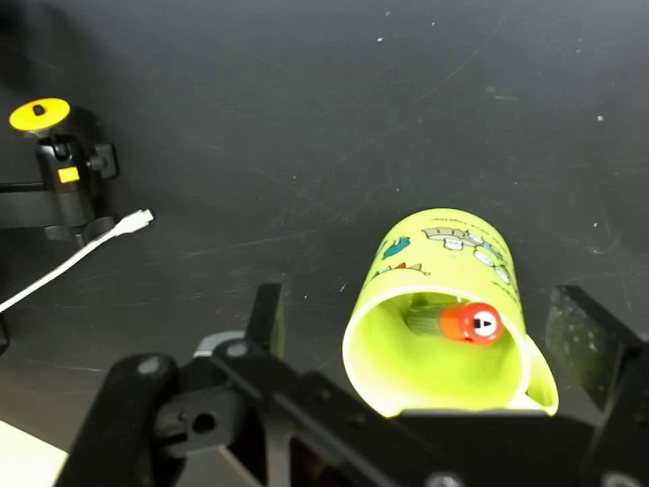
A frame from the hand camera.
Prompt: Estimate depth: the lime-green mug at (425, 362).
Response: 28.7 cm

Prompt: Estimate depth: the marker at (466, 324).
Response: 20.7 cm

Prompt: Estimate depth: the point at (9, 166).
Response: 36.9 cm

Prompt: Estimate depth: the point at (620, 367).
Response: 12.3 cm

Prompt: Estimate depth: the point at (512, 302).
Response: 23.0 cm

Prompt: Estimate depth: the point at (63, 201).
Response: 32.4 cm

